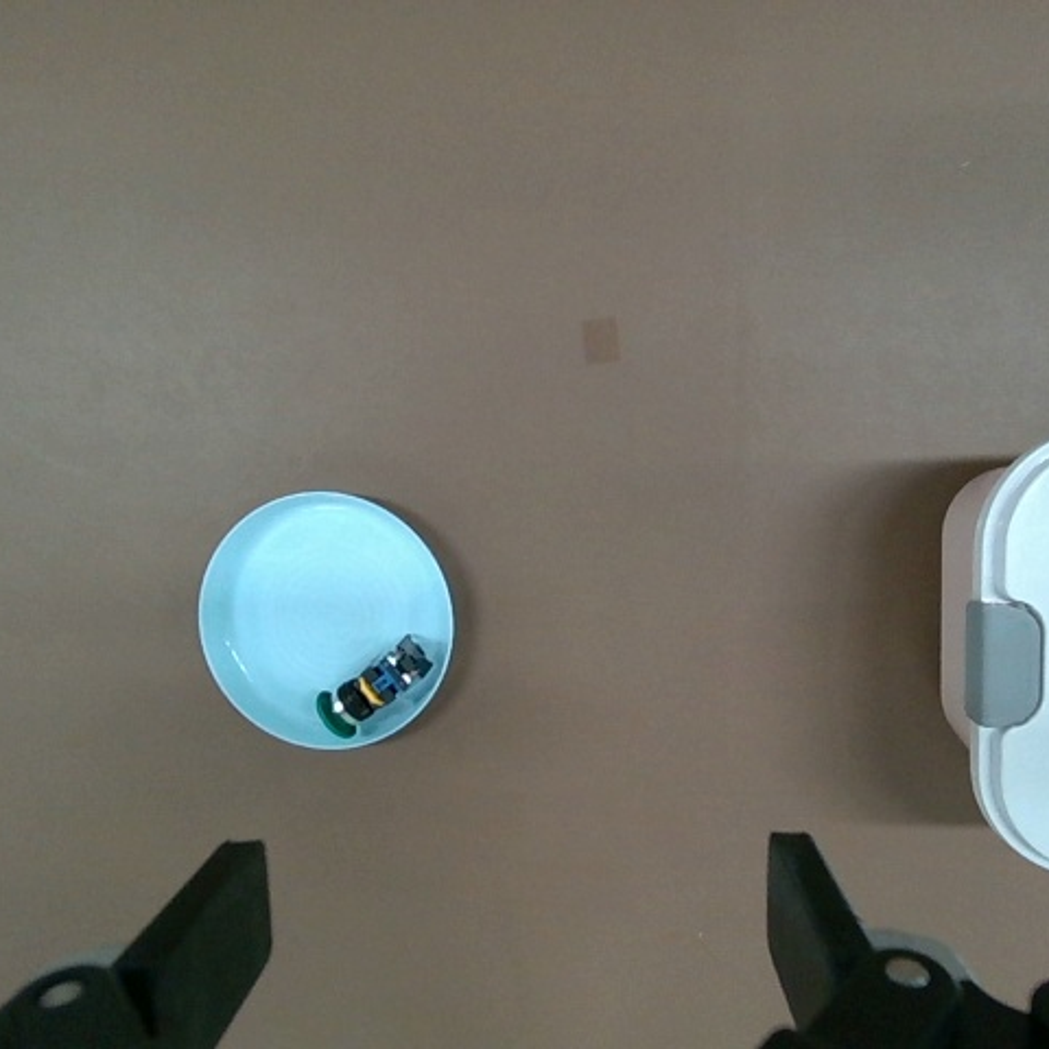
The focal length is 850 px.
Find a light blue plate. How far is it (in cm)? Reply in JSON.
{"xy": [320, 580], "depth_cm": 61.1}
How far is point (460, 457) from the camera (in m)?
0.598
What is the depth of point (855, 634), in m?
0.588
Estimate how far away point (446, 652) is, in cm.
59.0
